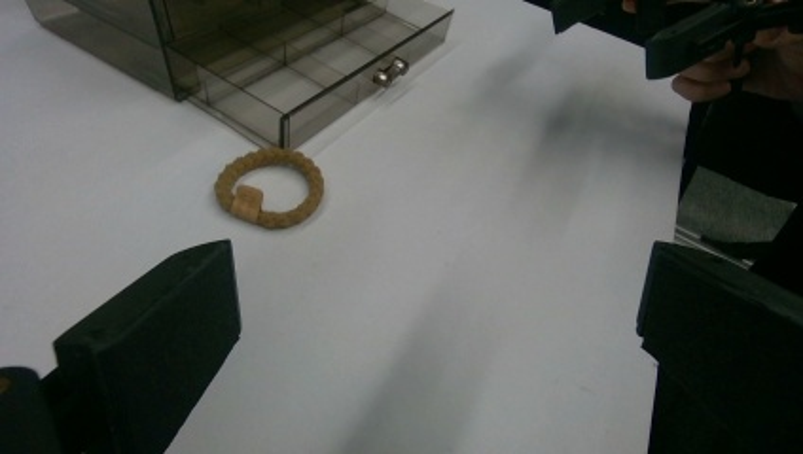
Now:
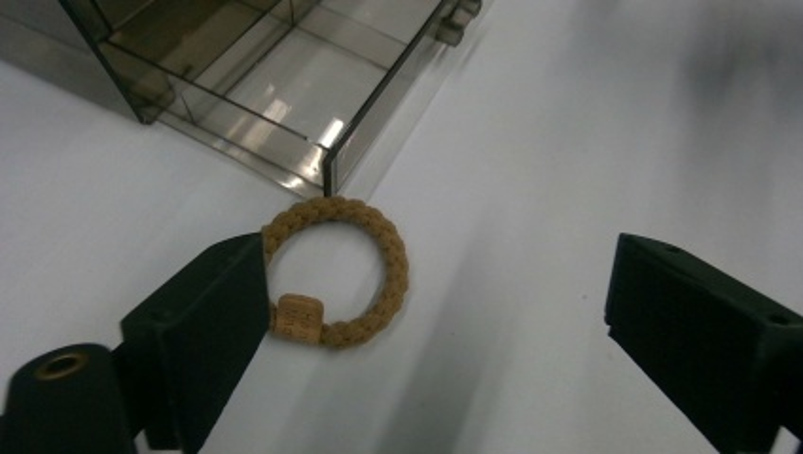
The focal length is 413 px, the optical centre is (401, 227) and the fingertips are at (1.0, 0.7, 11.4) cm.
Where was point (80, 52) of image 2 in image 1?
[153, 48]
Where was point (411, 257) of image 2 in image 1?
[328, 192]
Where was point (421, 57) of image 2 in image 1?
[361, 90]
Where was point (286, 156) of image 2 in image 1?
[265, 130]
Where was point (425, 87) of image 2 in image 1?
[363, 109]
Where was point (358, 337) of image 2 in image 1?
[284, 225]
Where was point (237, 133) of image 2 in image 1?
[237, 112]
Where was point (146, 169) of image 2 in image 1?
[172, 124]
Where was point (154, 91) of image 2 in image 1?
[187, 85]
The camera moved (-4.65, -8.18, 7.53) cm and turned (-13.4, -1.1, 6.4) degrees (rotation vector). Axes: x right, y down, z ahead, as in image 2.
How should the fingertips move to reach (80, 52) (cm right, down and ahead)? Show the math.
Match in image 1: (153, 48)
Lens distortion: small
Without the rotation = (153, 48) rotated by (13.4, 1.1, -6.4) degrees = (105, -44)
Shift in y = -44 - 52 = -96 px
Pixels from centre = -44 - 227 = -271 px
Depth = (focal length * move down - pixels from centre * move ahead) / shift = (413 * (-8.18) - (-271) * 7.53) / (-96) = (-3378.34 - (-2040.63)) / (-96) = -1337.71 / (-96) = 13.9 cm
Right of the camera = (x - centre x) * depth / focal length = (80 - 401) * 13.9 / 413 = -10.8 cm
Down from the camera = (y - centre y) * depth / focal length = (52 - 227) * 13.9 / 413 = -5.9 cm
From the fingertips = (right, down, depth) - fingertips = (-10.8, -5.9, 13.9) - (1.0, 0.7, 11.4) = (-11.8, -6.6, 2.5) cm
Between the fingers? no
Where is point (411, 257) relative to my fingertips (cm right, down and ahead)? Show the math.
Match in image 1: (328, 192)
Lens distortion: small
Without the rotation = (328, 192) rotated by (13.4, 1.1, -6.4) degrees = (324, 100)
Shift in y = 100 - 257 = -157 px
Pixels from centre = 100 - 227 = -127 px
Depth = (focal length * move down - pixels from centre * move ahead) / shift = (413 * (-8.18) - (-127) * 7.53) / (-157) = (-3378.34 - (-956.31)) / (-157) = -2422.03 / (-157) = 15.4 cm
Right of the camera = (x - centre x) * depth / focal length = (411 - 401) * 15.4 / 413 = 0.4 cm
Down from the camera = (y - centre y) * depth / focal length = (257 - 227) * 15.4 / 413 = 1.1 cm
From the fingertips = (right, down, depth) - fingertips = (0.4, 1.1, 15.4) - (1.0, 0.7, 11.4) = (-0.6, 0.4, 4.0) cm
Between the fingers? no
